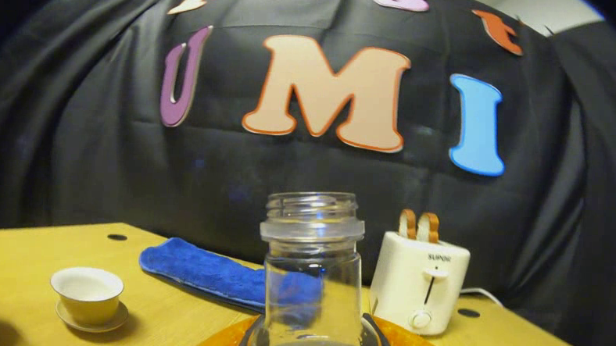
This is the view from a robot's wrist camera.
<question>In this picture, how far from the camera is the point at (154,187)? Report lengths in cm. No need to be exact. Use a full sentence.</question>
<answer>The depth of the point at (154,187) is 66 cm.</answer>
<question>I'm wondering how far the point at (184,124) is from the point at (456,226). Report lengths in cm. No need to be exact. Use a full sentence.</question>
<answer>The distance separating the point at (456,226) and the point at (184,124) is roughly 80 cm.</answer>
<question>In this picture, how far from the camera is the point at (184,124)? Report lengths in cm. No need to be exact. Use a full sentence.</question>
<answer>Seen from the camera, the point at (184,124) lies at a depth of 64 cm.</answer>
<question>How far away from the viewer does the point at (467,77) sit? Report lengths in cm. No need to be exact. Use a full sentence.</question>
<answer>Along the camera's viewing axis, the point at (467,77) is 60 cm out.</answer>
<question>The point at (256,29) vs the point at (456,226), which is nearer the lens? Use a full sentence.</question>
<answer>Measured from the camera, the closer of the point at (256,29) and the point at (456,226) is the point at (456,226).</answer>
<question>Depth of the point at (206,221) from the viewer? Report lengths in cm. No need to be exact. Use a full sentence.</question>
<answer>In this image, the depth of the point at (206,221) is roughly 63 cm.</answer>
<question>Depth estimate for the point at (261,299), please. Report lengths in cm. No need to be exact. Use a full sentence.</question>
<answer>The point at (261,299) lies at roughly 33 cm from the camera.</answer>
